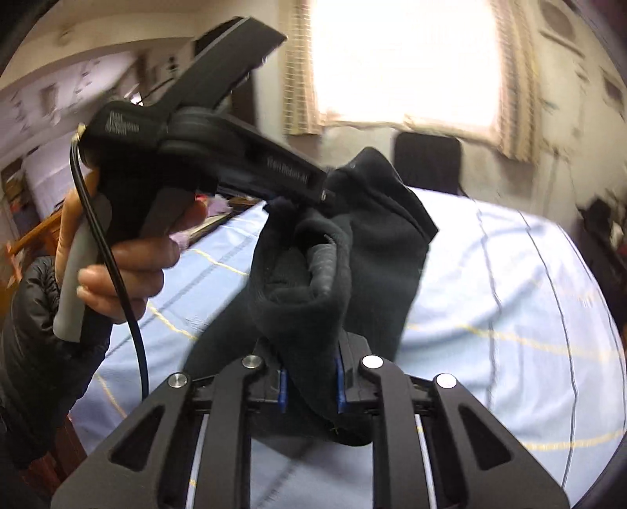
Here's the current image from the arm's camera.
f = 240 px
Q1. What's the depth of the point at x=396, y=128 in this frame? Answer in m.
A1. 1.221 m.

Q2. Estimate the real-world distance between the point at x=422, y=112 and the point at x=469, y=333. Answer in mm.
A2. 1323 mm.

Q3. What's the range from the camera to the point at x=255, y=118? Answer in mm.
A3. 1543 mm.

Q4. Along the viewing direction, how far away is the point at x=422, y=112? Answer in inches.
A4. 43.4 in.

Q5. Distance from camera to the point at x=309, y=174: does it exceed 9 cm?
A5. Yep.

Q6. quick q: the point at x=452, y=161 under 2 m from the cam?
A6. Yep.

